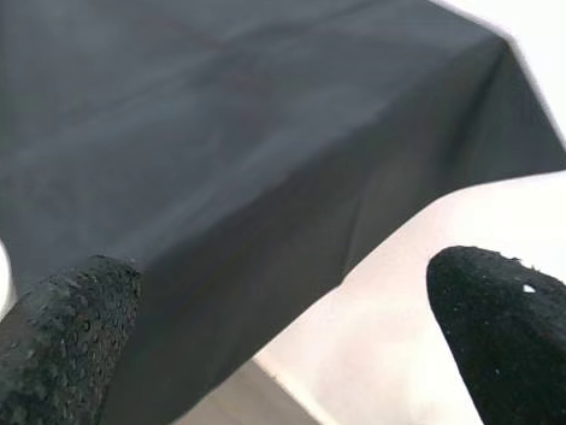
> At what distance from the camera does the surface at (65, 379) appear?
0.064 metres
> between the surface at (276, 381) and the surface at (507, 356) which is further from camera
the surface at (276, 381)
> Is the surface at (459, 323) nearer to the camera than the surface at (72, 300), or the other way round?
the surface at (72, 300)
> Which is closer to where the photo was taken from, the surface at (64, 382) or the surface at (490, 260)?
the surface at (64, 382)
